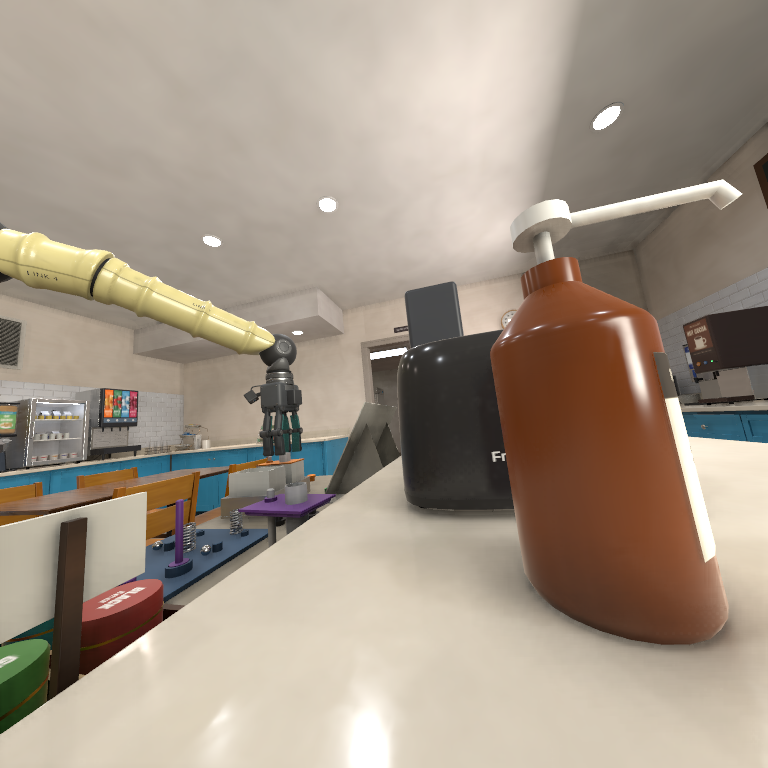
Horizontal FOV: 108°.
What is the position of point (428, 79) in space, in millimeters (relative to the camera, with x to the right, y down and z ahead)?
(238, -1627, 1466)

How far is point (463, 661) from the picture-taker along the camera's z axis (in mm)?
113

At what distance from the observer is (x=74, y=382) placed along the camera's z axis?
3459mm

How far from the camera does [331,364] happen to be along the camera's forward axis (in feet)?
13.682

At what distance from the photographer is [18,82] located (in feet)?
4.333

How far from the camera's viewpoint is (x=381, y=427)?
104.5 cm

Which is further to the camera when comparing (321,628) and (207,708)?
(321,628)

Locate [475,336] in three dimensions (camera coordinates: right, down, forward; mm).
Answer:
(101, -53, 304)

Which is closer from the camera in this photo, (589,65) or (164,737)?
(164,737)

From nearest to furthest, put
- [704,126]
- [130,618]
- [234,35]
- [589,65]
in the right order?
1. [130,618]
2. [234,35]
3. [589,65]
4. [704,126]

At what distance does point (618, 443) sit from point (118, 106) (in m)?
2.505

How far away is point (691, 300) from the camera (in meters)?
2.637

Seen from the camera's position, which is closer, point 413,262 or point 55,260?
point 55,260

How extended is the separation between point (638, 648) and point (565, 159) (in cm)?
287.7

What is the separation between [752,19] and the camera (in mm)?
1354

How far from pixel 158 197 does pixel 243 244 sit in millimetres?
662

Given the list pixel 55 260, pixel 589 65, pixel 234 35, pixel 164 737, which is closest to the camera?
pixel 164 737

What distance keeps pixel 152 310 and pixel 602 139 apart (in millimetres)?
2845

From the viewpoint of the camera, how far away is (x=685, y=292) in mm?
2690

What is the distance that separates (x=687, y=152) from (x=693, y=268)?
1.037 m

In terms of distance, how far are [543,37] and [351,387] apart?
3.455 metres

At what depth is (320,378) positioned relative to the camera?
419.0cm

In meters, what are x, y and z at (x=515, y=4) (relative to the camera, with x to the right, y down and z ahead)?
(0.588, -1.697, 1.226)
